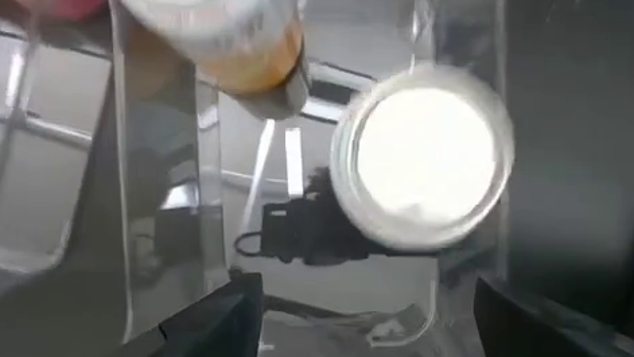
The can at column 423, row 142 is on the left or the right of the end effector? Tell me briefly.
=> The can at column 423, row 142? right.
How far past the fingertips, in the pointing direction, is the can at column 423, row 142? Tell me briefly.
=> Roughly 5.1 centimetres.
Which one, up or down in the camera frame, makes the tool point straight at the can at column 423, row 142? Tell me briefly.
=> In the picture, up.
